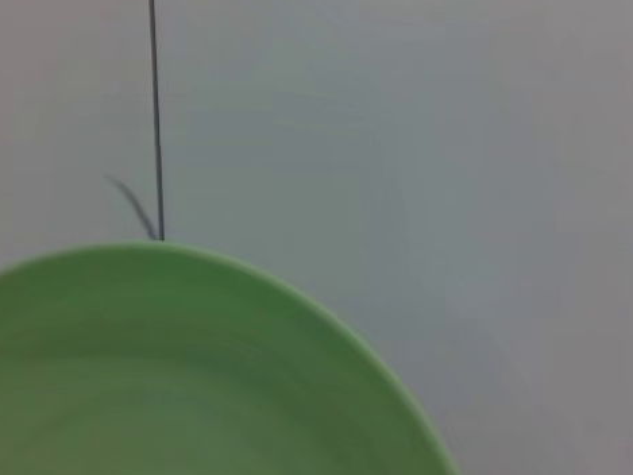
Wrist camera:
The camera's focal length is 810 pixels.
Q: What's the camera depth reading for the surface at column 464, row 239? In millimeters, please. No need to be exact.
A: 507 millimeters from the camera.
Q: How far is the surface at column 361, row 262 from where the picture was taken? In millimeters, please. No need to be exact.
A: Estimated at 520 millimeters.
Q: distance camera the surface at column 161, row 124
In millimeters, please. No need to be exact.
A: It's about 562 millimeters away.
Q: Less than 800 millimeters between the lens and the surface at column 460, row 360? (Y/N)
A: Y.
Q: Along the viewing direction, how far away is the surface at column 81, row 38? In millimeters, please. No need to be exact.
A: 577 millimeters, roughly.
